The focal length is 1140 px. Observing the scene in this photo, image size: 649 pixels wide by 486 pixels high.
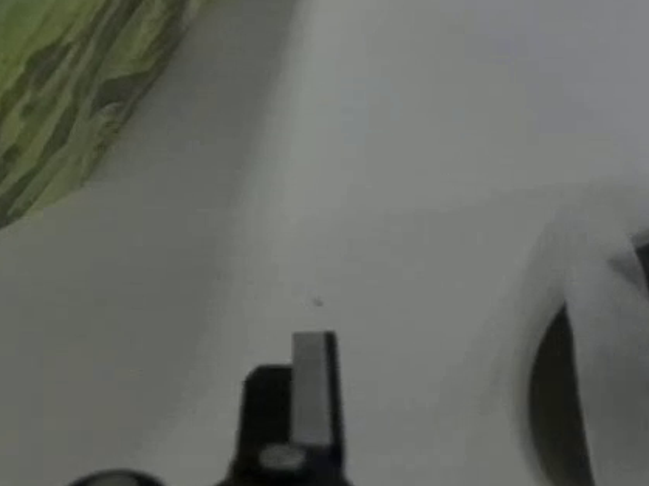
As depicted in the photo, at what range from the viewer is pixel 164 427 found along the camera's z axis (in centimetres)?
33.9

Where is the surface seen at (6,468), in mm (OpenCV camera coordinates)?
(-99, 70, 351)

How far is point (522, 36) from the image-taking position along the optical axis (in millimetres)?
295

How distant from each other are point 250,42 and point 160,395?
4.25 inches

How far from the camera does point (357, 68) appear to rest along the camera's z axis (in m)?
0.30

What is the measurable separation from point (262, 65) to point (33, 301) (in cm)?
9.9

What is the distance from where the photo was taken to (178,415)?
33.8 cm

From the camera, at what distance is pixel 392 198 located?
1.021 ft

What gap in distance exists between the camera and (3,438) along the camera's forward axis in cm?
34.9

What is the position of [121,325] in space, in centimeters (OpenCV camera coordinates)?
(-6.0, 2.5, 33.3)

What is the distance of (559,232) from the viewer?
305 mm

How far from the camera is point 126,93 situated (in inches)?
11.57

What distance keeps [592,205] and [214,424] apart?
12.7 centimetres

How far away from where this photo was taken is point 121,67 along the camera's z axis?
27.3 cm

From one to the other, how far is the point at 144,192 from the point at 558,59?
11.9cm

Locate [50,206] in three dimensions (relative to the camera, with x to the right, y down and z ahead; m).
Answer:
(-0.079, -0.010, 0.327)
